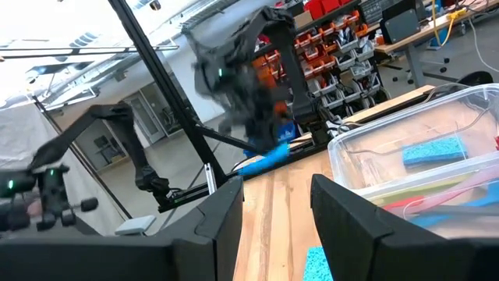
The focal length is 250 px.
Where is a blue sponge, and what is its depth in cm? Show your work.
Location: (442, 149)
Edges: (432, 140), (435, 162)
Size in the image = √((435 − 432)² + (162 − 140)²) = 22 px
Real size ≈ 3.8 cm
Distance from the camera = focal length × real size ÷ size in the image = 250 × 3.8 ÷ 22 = 43.2 cm
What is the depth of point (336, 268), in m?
0.08
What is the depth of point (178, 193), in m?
0.94
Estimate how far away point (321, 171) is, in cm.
67.1
